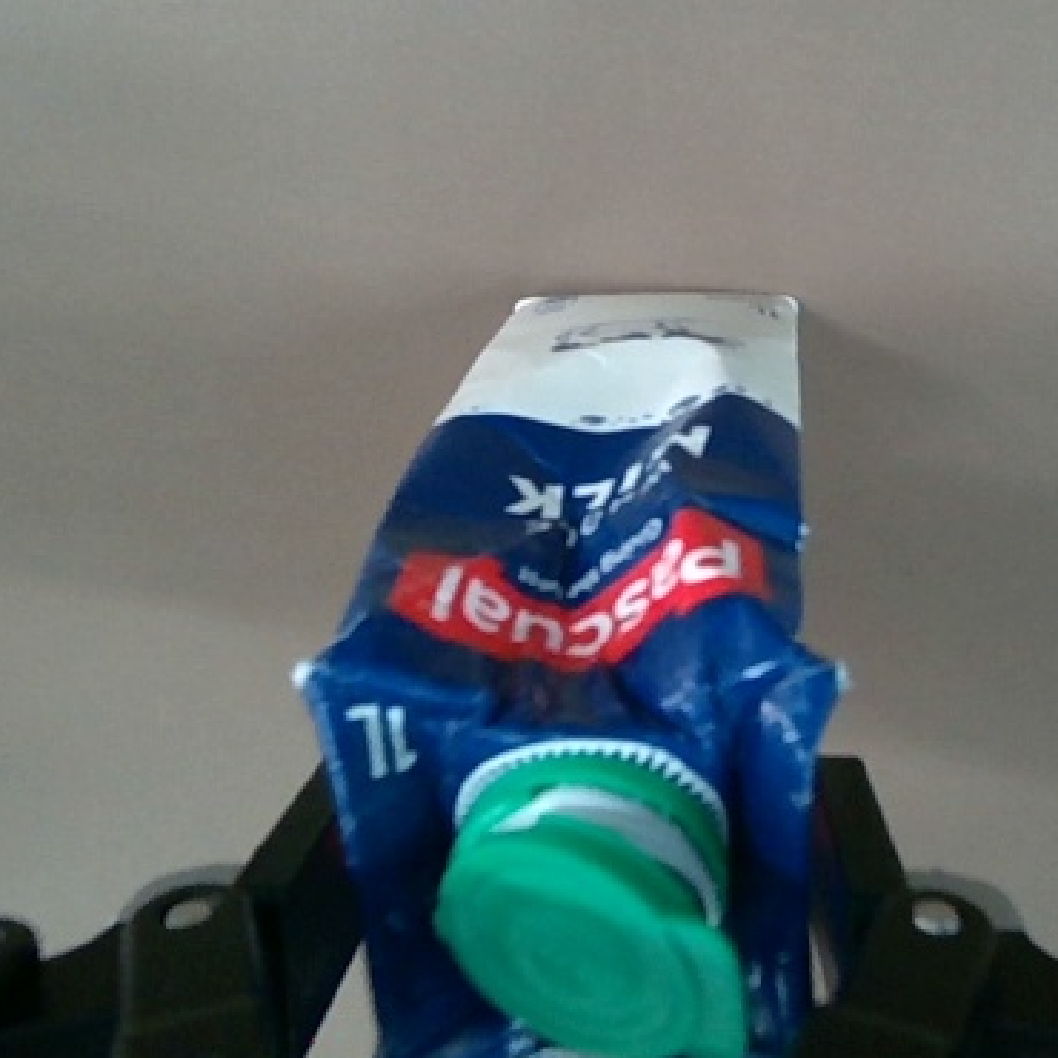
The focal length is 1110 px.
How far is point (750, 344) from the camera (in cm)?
23.2
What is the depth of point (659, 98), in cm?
28.0
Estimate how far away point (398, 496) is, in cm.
17.0
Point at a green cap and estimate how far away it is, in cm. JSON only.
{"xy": [584, 887], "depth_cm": 11.1}
